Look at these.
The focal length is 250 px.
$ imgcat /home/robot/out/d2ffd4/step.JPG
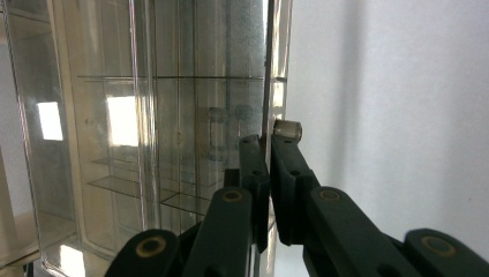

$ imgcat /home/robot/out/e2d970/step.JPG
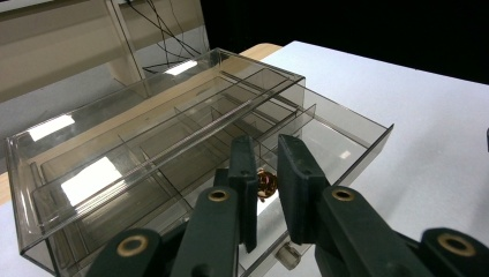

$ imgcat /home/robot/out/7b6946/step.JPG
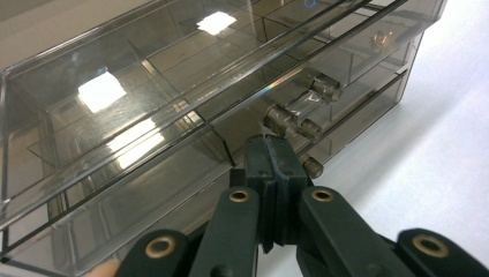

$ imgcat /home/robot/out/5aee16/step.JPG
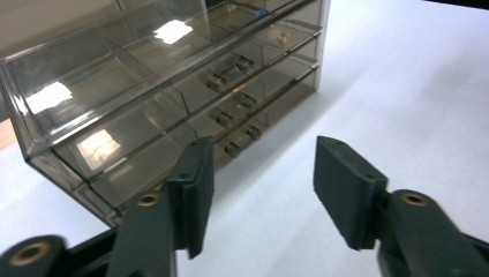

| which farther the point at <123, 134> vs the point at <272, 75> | The point at <272, 75>. |
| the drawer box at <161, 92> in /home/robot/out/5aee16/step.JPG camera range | 151 mm. |
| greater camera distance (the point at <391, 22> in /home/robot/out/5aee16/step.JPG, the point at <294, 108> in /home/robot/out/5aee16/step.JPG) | The point at <391, 22> in /home/robot/out/5aee16/step.JPG. |
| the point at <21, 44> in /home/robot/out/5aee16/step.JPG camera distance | 1193 mm. |
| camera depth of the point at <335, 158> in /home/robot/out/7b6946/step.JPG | 193 mm. |
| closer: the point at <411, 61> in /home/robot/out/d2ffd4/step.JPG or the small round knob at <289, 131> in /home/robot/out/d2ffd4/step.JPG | The small round knob at <289, 131> in /home/robot/out/d2ffd4/step.JPG. |
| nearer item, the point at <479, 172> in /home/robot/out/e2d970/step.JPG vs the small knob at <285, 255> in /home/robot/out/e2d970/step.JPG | The small knob at <285, 255> in /home/robot/out/e2d970/step.JPG. |
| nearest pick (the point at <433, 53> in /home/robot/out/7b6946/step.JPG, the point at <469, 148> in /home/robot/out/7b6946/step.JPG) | The point at <469, 148> in /home/robot/out/7b6946/step.JPG. |
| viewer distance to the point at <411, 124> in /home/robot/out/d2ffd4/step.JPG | 171 mm. |
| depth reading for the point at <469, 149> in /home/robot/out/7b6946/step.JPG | 176 mm. |
